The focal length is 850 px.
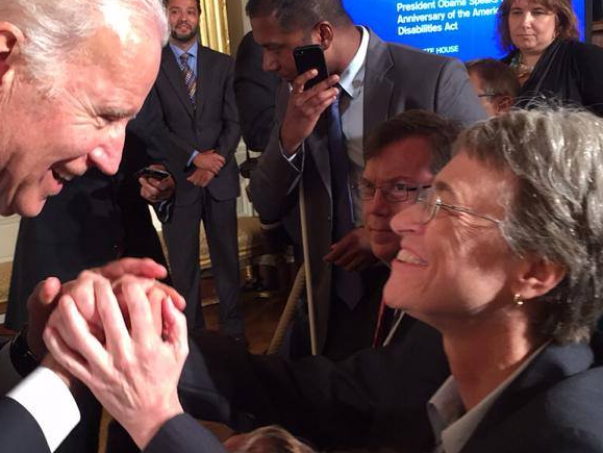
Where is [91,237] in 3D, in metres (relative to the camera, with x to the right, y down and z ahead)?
(-0.94, 0.05, 3.76)

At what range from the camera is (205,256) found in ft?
19.9

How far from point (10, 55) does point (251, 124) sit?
386cm

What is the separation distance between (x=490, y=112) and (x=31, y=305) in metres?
2.25

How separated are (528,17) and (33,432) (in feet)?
10.1

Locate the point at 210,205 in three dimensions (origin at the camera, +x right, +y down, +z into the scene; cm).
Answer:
(-54, -13, 509)

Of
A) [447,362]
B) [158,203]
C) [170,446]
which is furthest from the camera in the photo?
[158,203]

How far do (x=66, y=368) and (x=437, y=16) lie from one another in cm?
467

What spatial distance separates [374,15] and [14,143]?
4.37 meters

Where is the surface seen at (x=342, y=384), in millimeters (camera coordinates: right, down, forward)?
(85, 335, 1801)

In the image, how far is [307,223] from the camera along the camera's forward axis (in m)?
2.79

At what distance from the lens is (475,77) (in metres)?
3.39

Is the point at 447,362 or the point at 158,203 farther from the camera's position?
the point at 158,203

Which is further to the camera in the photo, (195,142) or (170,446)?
(195,142)

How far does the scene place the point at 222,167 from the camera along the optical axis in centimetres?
496

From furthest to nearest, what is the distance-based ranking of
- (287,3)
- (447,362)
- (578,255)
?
(287,3) → (447,362) → (578,255)

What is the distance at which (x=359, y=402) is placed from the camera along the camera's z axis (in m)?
1.78

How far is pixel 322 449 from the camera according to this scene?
178cm

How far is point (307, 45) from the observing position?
2647mm

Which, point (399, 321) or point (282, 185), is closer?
point (399, 321)

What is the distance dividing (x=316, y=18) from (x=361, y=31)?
0.57 feet

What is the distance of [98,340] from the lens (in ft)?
4.00

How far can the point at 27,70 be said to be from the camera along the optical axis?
3.71ft
